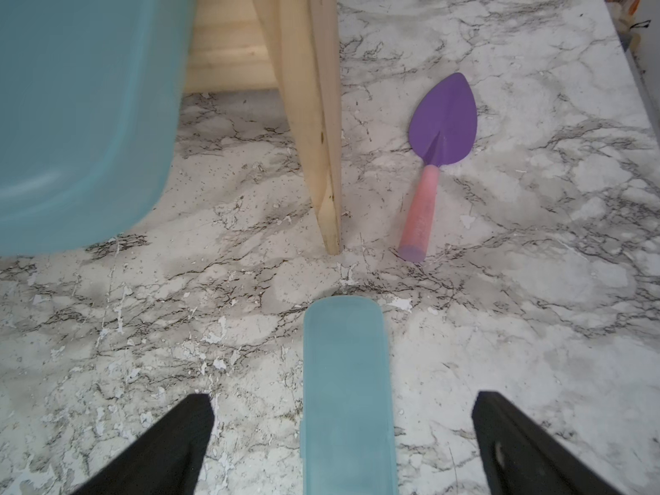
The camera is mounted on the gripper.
Q: Would a gripper entering from the left border of the photo reach the purple trowel at (444, 122) sooner than one entering from the right border? Answer in JSON.
A: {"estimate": "no"}
Q: To approach the purple trowel at (444, 122) from its side facing toward the gripper, should you come in from the right or left, in the camera's view? Answer in JSON.
A: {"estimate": "left"}
